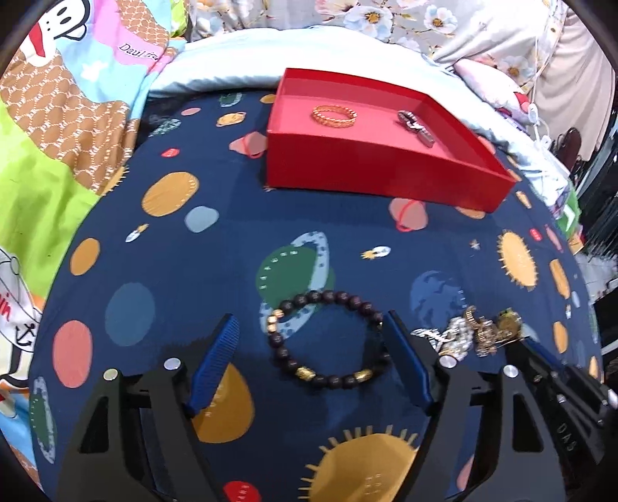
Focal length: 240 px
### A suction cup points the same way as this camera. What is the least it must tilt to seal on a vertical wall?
55 degrees

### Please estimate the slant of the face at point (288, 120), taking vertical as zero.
88 degrees

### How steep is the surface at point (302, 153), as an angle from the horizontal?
87 degrees

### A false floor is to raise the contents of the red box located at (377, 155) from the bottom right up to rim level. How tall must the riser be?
50 mm

